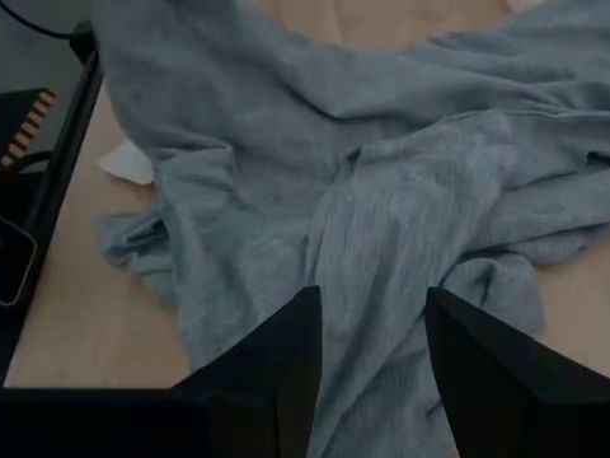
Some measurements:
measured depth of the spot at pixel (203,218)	23.1 centimeters
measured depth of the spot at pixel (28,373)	20.9 centimeters
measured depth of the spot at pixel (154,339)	20.7 centimeters
